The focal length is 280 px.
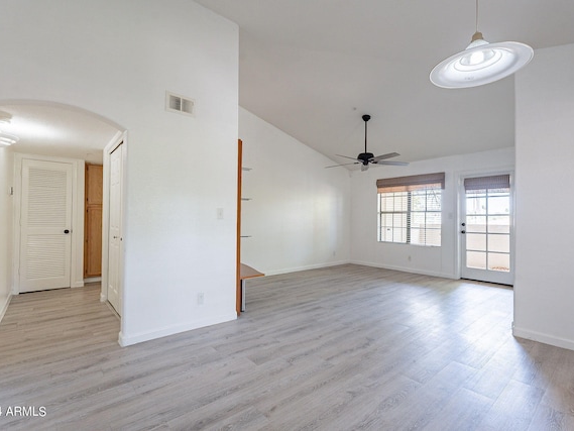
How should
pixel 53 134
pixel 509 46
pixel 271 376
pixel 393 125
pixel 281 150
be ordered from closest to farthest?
pixel 509 46 < pixel 271 376 < pixel 53 134 < pixel 393 125 < pixel 281 150

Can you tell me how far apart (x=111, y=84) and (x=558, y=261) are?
15.0 ft

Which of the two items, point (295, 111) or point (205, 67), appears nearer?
point (205, 67)

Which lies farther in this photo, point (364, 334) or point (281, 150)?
point (281, 150)

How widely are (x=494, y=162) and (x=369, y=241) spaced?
3.22 metres

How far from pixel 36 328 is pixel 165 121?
8.55ft

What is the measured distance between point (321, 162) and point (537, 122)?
4.65 meters

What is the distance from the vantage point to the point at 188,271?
10.1 ft

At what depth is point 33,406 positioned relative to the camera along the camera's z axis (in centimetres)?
186

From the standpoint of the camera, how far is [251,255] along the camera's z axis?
19.2 feet

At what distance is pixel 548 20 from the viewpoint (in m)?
2.38

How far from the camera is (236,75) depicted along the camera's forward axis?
3.45m

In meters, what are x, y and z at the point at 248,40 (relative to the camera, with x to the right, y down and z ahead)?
(-0.49, -2.26, 3.70)

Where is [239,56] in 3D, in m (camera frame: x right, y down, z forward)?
(-0.67, -2.27, 4.08)

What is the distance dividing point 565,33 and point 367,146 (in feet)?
12.4

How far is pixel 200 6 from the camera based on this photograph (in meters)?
3.16

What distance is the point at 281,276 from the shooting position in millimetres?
5995

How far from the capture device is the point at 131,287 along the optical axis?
8.96 ft

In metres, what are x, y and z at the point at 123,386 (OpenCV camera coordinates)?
(-1.16, 1.22, 2.07)

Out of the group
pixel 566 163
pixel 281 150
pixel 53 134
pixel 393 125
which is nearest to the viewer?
pixel 566 163

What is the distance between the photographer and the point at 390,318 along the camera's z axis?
3.43 m

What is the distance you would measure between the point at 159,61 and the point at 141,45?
0.61 ft

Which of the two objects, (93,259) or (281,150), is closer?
(93,259)
